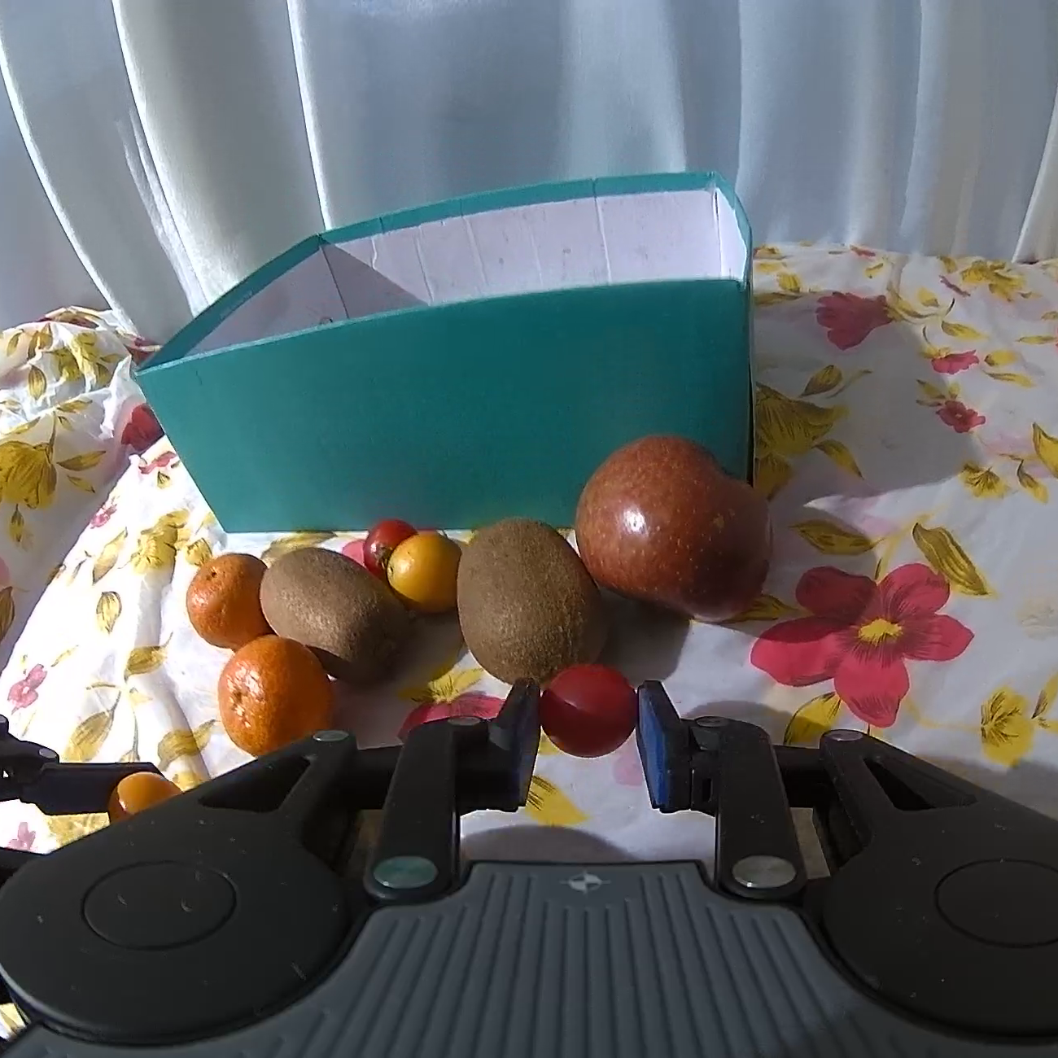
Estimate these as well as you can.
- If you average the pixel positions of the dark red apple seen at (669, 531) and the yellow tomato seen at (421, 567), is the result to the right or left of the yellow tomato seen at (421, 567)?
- right
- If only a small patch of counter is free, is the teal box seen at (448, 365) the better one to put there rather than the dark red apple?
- no
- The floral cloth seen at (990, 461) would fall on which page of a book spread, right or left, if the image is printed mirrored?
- left
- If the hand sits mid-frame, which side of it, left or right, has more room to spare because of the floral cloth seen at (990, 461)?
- left
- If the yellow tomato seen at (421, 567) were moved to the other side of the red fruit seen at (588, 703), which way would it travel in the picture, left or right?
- right
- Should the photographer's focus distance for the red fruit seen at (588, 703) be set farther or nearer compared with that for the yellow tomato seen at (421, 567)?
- nearer
